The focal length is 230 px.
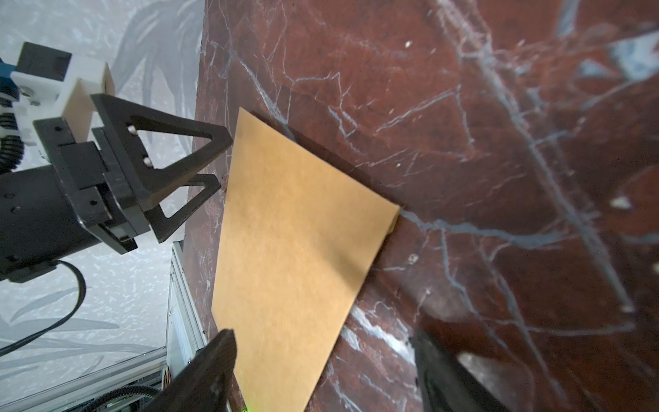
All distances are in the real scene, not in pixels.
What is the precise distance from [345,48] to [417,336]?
132 mm

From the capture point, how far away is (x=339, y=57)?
12.5 centimetres

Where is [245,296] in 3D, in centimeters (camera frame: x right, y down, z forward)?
(-6.9, 7.5, 21.1)

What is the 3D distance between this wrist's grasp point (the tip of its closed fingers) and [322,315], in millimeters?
40

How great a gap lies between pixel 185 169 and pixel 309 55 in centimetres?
10.6

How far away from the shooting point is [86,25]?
27.7cm

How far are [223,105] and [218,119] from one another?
0.069ft

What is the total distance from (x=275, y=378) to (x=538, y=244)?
18.7cm

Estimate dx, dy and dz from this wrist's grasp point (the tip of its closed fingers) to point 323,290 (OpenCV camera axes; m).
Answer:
(0.000, -0.006, 0.038)

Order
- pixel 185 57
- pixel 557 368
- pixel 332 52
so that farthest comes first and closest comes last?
pixel 185 57 → pixel 332 52 → pixel 557 368

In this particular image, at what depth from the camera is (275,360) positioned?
178 millimetres

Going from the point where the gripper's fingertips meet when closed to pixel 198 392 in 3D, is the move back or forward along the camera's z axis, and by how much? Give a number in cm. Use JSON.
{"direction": "back", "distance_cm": 2.7}

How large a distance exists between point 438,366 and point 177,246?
0.498 metres

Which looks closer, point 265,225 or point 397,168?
point 397,168

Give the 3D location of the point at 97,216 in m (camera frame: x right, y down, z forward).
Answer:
(-0.125, 0.005, 0.129)

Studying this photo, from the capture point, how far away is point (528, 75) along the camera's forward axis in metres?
0.070

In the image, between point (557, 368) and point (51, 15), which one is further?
point (51, 15)

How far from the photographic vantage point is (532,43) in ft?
0.226

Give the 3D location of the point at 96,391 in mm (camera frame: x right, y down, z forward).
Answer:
(-453, 346, 465)

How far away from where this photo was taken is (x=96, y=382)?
1.531 feet

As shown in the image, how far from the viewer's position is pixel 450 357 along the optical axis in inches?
2.98

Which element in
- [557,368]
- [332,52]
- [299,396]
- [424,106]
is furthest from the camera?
[299,396]

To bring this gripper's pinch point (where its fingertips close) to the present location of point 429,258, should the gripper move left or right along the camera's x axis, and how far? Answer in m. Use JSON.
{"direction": "right", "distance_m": 0.043}

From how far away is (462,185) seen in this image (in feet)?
0.275

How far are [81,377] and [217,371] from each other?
25.36 inches

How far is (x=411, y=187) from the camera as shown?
0.098 meters

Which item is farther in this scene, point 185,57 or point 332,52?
point 185,57
